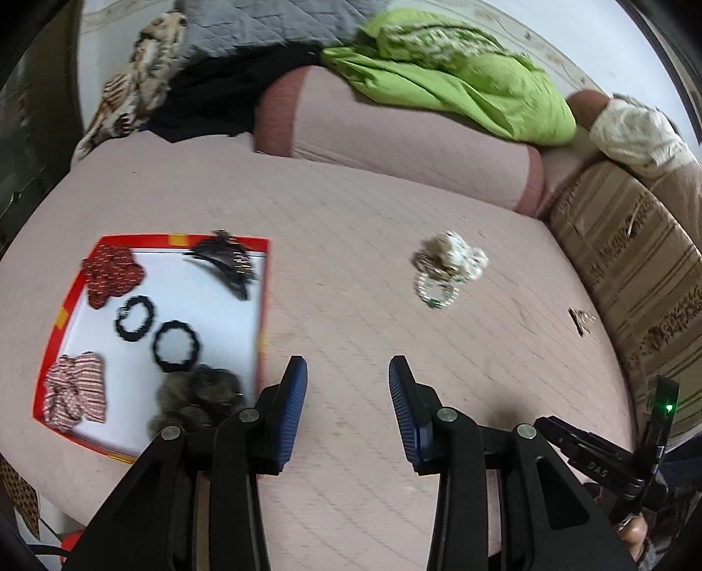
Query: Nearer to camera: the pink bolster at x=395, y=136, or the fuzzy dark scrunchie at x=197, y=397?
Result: The fuzzy dark scrunchie is closer to the camera.
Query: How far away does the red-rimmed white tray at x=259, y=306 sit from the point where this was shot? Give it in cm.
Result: Somewhere near 28.7 cm.
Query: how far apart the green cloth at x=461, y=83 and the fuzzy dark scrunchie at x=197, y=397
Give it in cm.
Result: I'd say 74.1 cm.
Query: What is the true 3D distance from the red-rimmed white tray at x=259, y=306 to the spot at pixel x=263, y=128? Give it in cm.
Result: They're about 47.3 cm apart.
